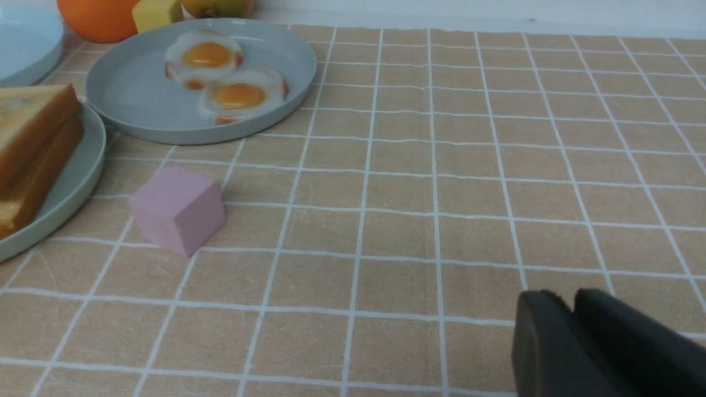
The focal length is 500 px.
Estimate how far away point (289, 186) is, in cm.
34.2
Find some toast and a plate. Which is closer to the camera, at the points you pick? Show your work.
Toast: pixel (23, 196), depth ≈ 30.5 cm
Plate: pixel (133, 95), depth ≈ 41.9 cm
Comparison: 30.5 < 41.9
Answer: toast
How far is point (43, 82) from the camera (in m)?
0.44
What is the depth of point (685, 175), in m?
0.35
